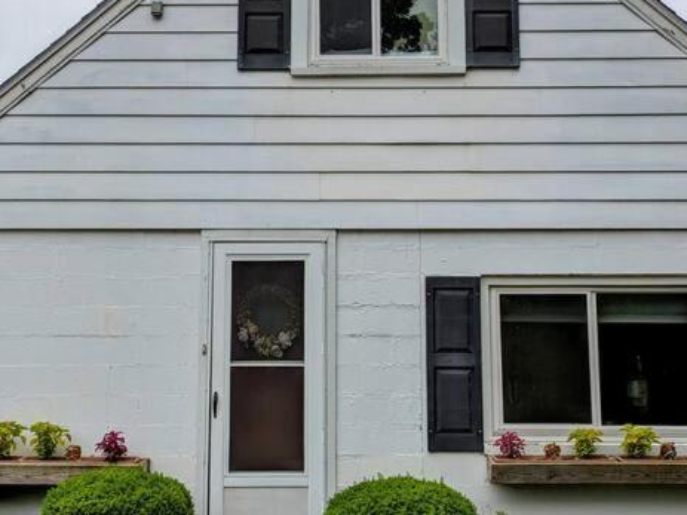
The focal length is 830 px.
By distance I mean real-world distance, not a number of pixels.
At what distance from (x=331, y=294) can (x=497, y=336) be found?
1.30 m

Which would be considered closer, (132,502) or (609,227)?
(132,502)

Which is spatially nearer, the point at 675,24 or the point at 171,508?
the point at 171,508

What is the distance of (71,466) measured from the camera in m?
5.85

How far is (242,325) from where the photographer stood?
630 centimetres

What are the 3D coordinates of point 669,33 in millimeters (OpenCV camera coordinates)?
(2551, -1754, 6523)

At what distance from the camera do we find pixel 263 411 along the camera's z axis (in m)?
6.21

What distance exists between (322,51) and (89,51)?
1842mm

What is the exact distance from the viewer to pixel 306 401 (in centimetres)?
620

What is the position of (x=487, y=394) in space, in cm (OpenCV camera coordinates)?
(107, 101, 625)

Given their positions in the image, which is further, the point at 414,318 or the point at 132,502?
the point at 414,318

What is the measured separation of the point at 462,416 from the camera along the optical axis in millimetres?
6148

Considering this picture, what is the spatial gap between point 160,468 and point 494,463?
95.4 inches

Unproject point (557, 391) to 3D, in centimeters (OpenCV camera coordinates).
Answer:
(160, 100, 630)

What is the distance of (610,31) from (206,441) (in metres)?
4.42

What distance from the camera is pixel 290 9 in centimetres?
659

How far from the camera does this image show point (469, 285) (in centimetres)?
631

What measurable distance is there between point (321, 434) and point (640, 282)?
105 inches

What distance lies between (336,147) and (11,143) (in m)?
2.53

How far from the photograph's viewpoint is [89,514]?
17.2ft

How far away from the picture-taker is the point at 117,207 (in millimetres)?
6363
